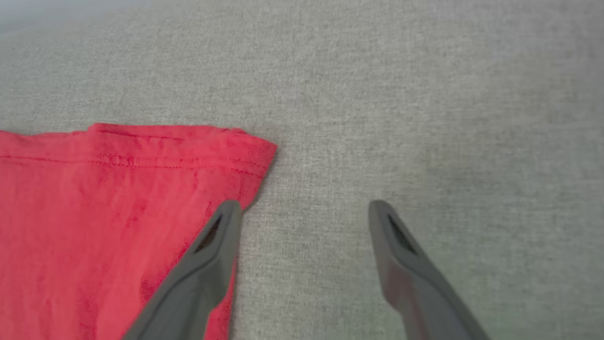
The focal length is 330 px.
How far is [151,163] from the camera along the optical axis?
169mm

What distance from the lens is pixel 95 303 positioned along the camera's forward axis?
6.03 inches

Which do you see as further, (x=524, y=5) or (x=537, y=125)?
(x=524, y=5)

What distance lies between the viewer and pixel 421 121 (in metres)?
0.143

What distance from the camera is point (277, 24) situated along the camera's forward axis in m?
0.184

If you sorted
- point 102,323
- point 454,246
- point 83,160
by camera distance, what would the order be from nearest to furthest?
point 454,246
point 102,323
point 83,160

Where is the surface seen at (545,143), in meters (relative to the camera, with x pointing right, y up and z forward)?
(0.097, 0.011, 0.129)

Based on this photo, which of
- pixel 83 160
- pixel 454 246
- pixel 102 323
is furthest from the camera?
pixel 83 160

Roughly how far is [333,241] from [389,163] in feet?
0.136

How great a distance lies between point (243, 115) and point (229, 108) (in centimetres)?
1.0

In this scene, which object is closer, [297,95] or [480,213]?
[480,213]

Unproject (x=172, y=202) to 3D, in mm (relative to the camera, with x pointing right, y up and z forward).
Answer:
(-64, -16, 157)

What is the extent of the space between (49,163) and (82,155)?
0.092 feet

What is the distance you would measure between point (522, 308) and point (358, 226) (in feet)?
0.217

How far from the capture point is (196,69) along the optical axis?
0.608ft

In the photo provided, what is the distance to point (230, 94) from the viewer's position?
0.567 ft

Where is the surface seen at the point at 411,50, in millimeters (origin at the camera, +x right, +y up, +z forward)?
(52, 56, 157)

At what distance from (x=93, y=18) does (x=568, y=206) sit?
0.297m

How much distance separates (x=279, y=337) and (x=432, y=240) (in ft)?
0.243

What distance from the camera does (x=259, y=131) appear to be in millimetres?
161

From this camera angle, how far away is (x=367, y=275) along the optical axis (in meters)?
0.128

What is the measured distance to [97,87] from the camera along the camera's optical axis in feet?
0.659

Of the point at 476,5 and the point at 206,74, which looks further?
the point at 206,74
